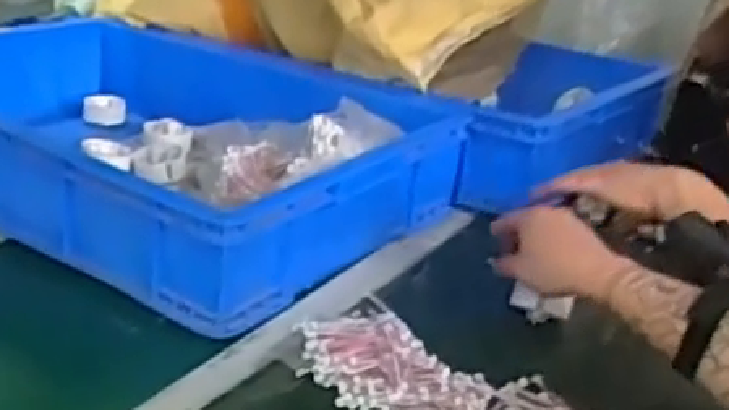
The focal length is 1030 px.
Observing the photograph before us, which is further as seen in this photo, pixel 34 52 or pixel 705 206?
pixel 34 52

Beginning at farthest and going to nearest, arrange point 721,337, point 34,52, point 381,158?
point 34,52
point 381,158
point 721,337

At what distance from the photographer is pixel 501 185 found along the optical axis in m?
1.151

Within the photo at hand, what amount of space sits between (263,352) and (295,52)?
0.569 meters

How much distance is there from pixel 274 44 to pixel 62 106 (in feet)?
0.958

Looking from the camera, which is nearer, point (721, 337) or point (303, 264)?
point (721, 337)

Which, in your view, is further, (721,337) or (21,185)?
(21,185)

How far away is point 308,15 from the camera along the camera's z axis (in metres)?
1.250

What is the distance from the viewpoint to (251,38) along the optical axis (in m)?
1.364

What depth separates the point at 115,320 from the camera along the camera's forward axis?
1119 millimetres

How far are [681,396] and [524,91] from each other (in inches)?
25.55

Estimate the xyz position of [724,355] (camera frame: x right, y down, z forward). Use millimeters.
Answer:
(266, 113, 797)

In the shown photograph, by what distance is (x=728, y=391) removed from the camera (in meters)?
0.800

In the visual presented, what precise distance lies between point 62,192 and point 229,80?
46.0 cm

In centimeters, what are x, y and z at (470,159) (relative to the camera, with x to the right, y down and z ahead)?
(11.5, -4.9, 115.4)

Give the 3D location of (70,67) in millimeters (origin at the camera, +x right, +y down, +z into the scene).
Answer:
(-391, -184, 1351)

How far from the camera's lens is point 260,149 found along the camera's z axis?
99.3 cm

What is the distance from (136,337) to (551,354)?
447mm

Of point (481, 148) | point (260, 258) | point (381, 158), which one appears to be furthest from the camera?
point (481, 148)

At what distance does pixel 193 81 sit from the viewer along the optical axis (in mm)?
1377

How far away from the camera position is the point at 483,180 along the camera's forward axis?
1.158 meters

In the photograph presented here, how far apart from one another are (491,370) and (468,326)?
5.3 centimetres

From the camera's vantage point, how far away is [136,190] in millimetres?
888
